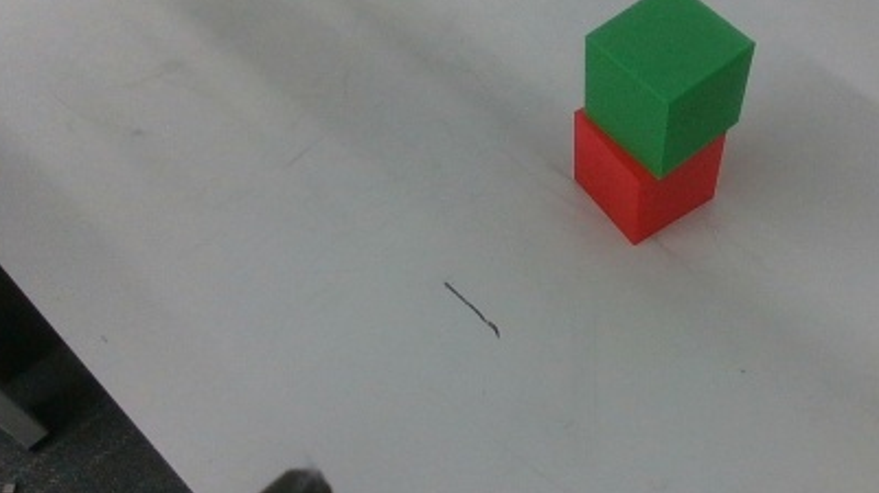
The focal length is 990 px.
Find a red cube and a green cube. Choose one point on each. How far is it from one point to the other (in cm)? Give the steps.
Red cube: at (643, 200), depth ≈ 44.8 cm
Green cube: at (667, 55), depth ≈ 40.2 cm
Difference in the image plane ≈ 5.6 cm
Depth difference = 44.8 − 40.2 = 4.6 cm
Distance = √(difference in the image plane² + depth difference²) = √(5.6² + 4.6²) = 7.2 cm
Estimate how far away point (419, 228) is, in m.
0.48
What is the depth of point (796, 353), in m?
0.45
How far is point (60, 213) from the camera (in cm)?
49.1
